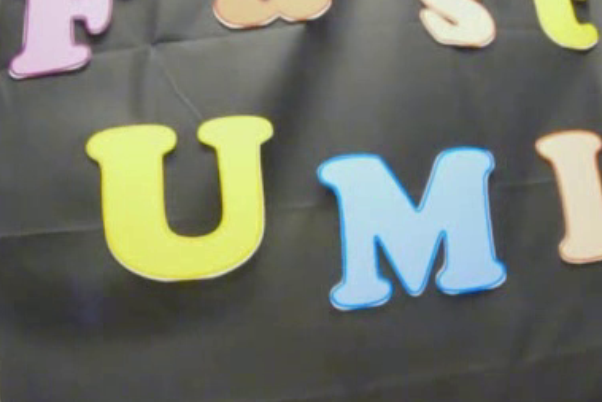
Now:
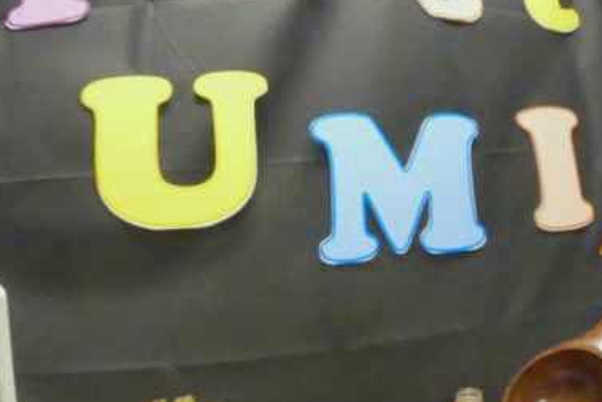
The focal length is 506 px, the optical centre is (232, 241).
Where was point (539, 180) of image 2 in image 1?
[562, 210]
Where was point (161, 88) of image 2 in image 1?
[165, 137]
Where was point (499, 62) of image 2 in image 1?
[515, 87]
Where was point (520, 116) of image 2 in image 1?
[539, 144]
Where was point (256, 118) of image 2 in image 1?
[262, 163]
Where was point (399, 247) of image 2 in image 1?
[414, 289]
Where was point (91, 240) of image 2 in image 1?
[103, 291]
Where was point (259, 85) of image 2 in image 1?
[264, 129]
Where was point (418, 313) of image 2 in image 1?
[436, 354]
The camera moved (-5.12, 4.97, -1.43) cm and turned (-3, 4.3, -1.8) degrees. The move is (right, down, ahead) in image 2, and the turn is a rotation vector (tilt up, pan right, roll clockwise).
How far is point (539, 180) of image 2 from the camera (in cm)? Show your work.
Same point in image 1: (562, 210)
Lens distortion: too large to triangulate
Estimated depth ≈ 95.8 cm
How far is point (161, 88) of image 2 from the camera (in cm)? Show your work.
Same point in image 1: (165, 137)
Lens distortion: too large to triangulate
Estimated depth ≈ 91.8 cm
